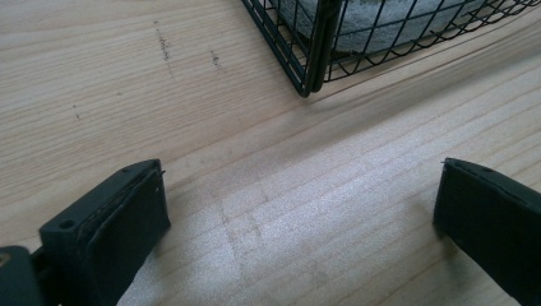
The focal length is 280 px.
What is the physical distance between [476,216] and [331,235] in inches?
1.67

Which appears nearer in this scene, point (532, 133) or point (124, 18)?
point (532, 133)

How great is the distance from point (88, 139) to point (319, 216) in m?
0.097

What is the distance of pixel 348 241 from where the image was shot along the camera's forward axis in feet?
0.310

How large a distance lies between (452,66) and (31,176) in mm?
185

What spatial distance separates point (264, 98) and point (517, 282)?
0.323 ft

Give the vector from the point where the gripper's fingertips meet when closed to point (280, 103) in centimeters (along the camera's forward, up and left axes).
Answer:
(0.6, 2.9, 0.6)

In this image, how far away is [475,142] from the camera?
11.1 centimetres

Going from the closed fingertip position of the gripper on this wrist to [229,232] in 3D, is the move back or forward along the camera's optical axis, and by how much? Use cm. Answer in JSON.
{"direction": "back", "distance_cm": 1.7}

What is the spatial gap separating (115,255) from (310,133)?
0.079m

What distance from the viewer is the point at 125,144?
4.37 inches

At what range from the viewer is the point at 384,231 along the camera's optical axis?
0.096 metres

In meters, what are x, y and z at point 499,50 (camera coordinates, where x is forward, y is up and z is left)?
(0.133, 0.050, -0.110)

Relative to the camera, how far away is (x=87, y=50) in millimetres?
133

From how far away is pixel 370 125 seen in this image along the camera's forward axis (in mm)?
115

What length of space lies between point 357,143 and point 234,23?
0.088m

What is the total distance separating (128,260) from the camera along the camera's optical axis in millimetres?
69

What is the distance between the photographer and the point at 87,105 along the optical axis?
119 mm

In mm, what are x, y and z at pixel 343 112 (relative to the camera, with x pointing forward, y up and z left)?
(117, 17, -31)

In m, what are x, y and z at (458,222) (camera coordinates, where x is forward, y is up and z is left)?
(0.077, -0.020, -0.053)

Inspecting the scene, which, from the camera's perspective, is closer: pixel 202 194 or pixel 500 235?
pixel 500 235

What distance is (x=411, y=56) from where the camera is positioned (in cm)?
13.1

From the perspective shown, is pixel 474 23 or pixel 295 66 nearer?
pixel 295 66

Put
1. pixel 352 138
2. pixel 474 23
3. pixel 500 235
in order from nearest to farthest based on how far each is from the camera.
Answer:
pixel 500 235
pixel 352 138
pixel 474 23

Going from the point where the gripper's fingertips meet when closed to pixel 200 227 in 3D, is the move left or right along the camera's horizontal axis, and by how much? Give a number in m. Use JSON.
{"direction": "left", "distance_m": 0.034}

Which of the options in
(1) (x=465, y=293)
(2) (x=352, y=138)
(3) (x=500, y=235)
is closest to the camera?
(3) (x=500, y=235)

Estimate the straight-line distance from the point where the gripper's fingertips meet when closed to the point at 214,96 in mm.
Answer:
48
